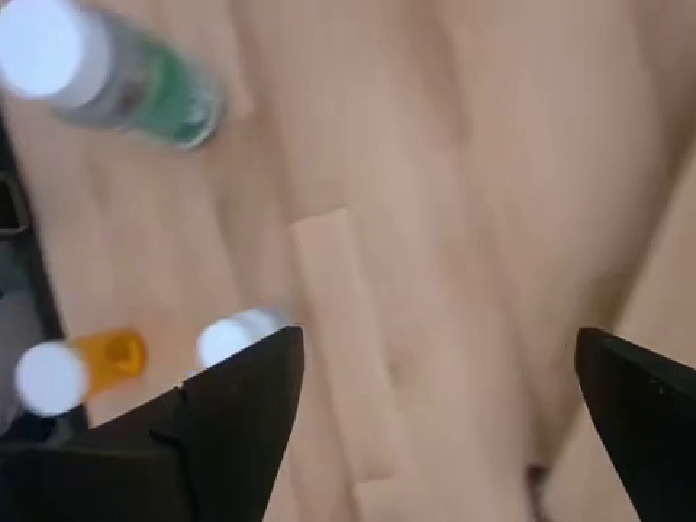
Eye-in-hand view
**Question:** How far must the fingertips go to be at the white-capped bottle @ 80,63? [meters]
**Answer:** That's about 0.225 meters.

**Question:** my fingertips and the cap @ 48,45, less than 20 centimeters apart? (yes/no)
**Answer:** no

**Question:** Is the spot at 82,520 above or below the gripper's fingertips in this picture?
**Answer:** The spot at 82,520 appears below the gripper's fingertips in the picture.

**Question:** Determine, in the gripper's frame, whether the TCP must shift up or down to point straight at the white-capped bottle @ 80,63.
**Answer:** Move up.

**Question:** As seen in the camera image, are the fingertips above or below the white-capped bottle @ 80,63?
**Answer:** In the camera image, the fingertips are below the white-capped bottle @ 80,63.

